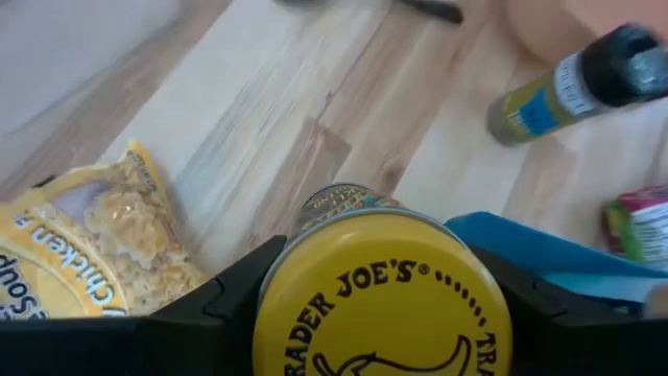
What planar nudge makes the fingers point straight at the yellow noodle packet at (x=94, y=251)?
[A] 5 inches to the left; 1 inch down
[B] 5 inches to the right; 1 inch up
[C] 5 inches to the left; 1 inch up
[D] 5 inches to the right; 1 inch down
-> [A] 5 inches to the left; 1 inch down
Distance the end effector must still advance to come level with the yellow noodle packet at (x=94, y=251)? A rough figure will do.
-> 2 inches.
how far is the yellow lid at (x=381, y=292) away from the gripper tips
A rough figure will do.
-> 2 inches.
